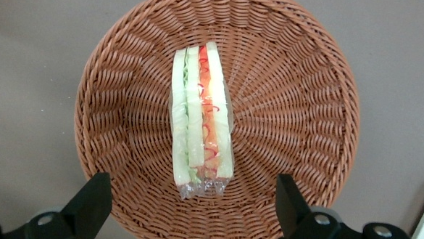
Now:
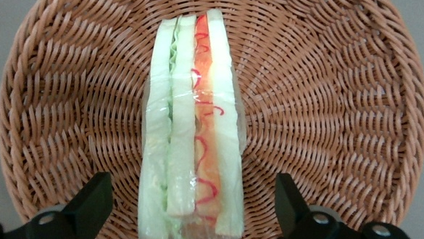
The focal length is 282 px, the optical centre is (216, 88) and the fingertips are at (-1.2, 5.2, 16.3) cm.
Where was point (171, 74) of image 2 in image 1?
[185, 87]
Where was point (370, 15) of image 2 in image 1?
[314, 40]
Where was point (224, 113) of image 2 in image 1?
[219, 110]
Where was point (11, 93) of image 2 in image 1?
[82, 105]
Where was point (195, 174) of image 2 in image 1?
[203, 145]
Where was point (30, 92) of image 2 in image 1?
[93, 104]
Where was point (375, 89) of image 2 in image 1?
[325, 89]
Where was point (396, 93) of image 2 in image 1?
[337, 91]
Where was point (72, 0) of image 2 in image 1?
[118, 43]
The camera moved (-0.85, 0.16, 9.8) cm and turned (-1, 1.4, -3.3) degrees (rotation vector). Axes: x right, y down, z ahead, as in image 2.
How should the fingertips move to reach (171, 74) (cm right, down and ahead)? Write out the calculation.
Match in image 1: (185, 87)
Lens distortion: small
With the camera's turn undone = (185, 87) rotated by (1, -1.4, 3.3) degrees = (178, 80)
Shift in x = 178 - 171 = 7 px, too small to triangulate
Estimated depth ≈ 15.5 cm
Right of the camera = (x - centre x) × depth / focal length = (171 - 216) × 15.5 / 282 = -2.5 cm
Down from the camera = (y - centre y) × depth / focal length = (74 - 88) × 15.5 / 282 = -0.8 cm
From the fingertips = (right, down, depth) - fingertips = (-2.5, -0.8, 15.5) - (-1.2, 5.2, 16.3) = (-1.3, -6.0, -0.8) cm
Between the fingers? no
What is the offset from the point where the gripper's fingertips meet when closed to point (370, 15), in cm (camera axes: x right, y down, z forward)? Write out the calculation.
Match in image 1: (314, 40)
Lens distortion: small
With the camera's turn undone = (314, 40) rotated by (1, -1.4, 3.3) degrees = (309, 41)
Shift in x = 309 - 370 = -61 px
Pixels from centre = 309 - 216 = 93 px
Depth = (focal length × move right - pixels from centre × move ahead) / shift = (282 × (-0.85) - 93 × 9.8) / (-61) = (-239.7 - 911.4) / (-61) = -1151.1 / (-61) = 18.9 cm
Right of the camera = (x - centre x) × depth / focal length = (370 - 216) × 18.9 / 282 = 10.3 cm
Down from the camera = (y - centre y) × depth / focal length = (15 - 88) × 18.9 / 282 = -4.9 cm
From the fingertips = (right, down, depth) - fingertips = (10.3, -4.9, 18.9) - (-1.2, 5.2, 16.3) = (11.5, -10.1, 2.6) cm
Between the fingers? no
